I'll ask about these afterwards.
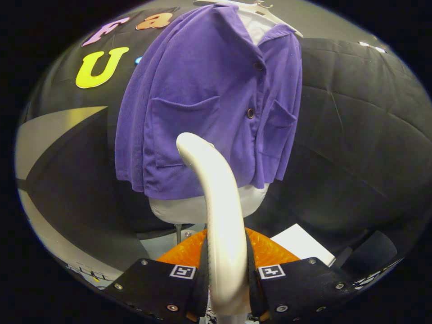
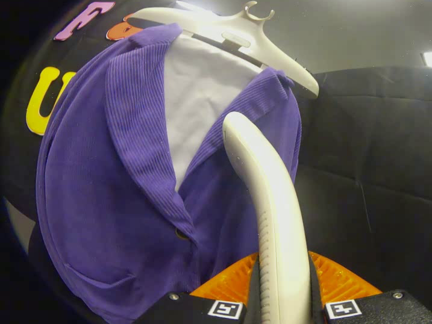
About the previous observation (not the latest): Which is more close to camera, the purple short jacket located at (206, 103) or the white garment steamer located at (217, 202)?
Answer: Going with the white garment steamer.
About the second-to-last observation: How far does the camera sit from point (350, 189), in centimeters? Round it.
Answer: Roughly 45 cm from the viewpoint.
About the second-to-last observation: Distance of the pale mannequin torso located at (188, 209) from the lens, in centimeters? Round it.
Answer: About 32 cm.
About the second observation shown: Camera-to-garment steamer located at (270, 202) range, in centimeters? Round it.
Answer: 12 cm from the camera.
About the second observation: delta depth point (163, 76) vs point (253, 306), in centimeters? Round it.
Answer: I'd say 14 cm.
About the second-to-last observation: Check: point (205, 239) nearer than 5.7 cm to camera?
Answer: No
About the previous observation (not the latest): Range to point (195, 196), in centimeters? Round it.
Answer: Estimated at 30 cm.
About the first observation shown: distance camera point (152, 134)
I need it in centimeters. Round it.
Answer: About 23 cm.
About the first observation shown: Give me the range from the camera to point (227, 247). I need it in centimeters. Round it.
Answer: The depth is 9 cm.
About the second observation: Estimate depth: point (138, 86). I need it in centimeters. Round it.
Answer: Depth: 18 cm.
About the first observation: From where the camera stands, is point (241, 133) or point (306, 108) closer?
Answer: Point (241, 133) is nearer the lens.
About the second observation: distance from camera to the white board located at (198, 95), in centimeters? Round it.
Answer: The camera is 23 cm from the white board located at (198, 95).
